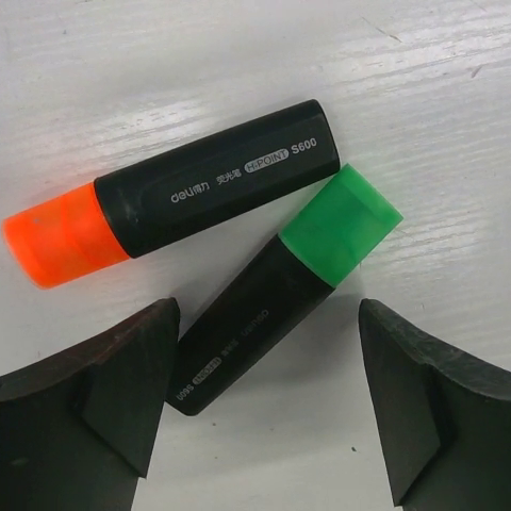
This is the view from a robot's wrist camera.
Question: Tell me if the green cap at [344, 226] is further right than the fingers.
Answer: yes

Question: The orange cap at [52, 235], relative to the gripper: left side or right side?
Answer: left

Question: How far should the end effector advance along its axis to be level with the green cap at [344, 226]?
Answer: about 0.8 cm

